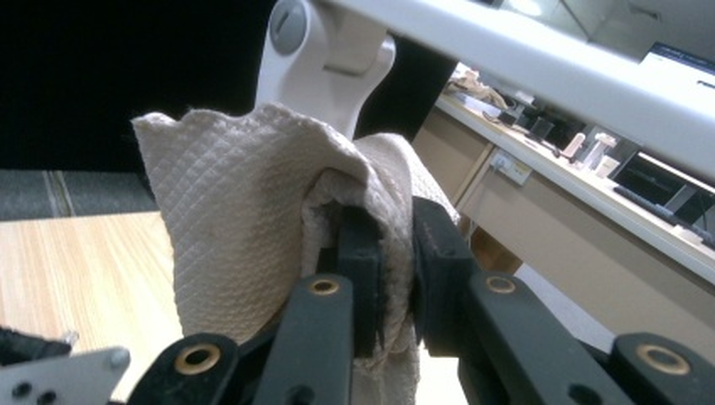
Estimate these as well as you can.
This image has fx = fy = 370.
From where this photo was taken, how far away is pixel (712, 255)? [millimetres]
1195 millimetres

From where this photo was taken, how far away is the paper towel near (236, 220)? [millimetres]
85 millimetres

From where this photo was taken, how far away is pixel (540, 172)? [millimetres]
1498 millimetres

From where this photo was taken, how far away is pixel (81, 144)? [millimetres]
1058 millimetres

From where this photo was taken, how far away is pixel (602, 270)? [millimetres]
1379 millimetres

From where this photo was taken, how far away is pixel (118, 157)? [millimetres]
1143 millimetres

